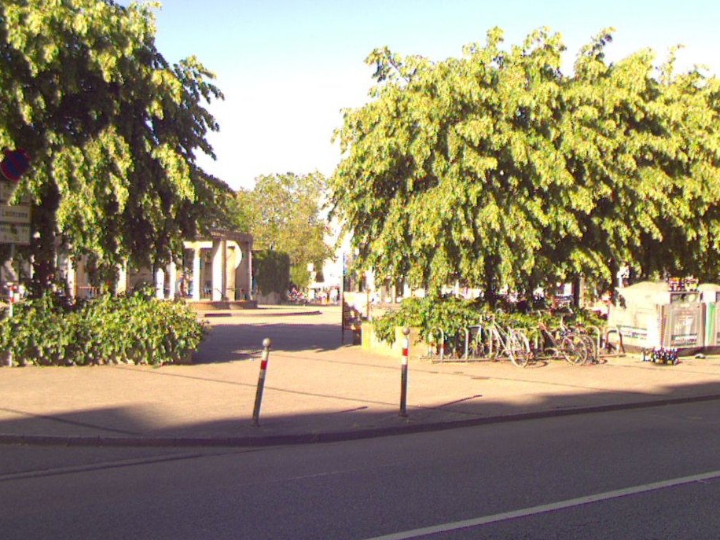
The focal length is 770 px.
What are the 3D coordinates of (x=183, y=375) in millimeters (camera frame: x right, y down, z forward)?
(-2754, 1573, 11854)

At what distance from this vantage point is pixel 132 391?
10.2m

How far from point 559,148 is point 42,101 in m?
10.6

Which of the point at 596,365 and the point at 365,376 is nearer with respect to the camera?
the point at 365,376

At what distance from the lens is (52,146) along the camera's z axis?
12.8m

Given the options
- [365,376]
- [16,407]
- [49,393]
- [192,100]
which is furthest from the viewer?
[192,100]

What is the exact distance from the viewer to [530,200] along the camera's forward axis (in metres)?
16.4

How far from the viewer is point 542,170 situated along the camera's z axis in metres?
16.0

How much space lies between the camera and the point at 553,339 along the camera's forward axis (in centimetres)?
1652

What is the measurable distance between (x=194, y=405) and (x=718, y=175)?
47.0ft

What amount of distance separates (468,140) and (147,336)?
7.54 m

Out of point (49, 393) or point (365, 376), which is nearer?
point (49, 393)

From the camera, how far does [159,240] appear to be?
1441cm

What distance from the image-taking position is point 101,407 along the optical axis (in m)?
8.97

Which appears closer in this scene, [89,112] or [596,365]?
[89,112]

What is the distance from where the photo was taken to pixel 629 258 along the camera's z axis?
61.3ft

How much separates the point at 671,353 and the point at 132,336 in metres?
11.4

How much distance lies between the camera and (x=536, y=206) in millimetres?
16727

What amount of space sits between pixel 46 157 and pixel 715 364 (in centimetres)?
1315

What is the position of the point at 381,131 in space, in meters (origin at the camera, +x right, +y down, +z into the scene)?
(0.42, -2.80, 16.43)

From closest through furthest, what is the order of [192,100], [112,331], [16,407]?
1. [16,407]
2. [112,331]
3. [192,100]

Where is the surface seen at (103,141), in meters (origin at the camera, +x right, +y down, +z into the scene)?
(-4.35, -2.08, 12.82)

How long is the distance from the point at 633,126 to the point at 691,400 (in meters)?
8.54
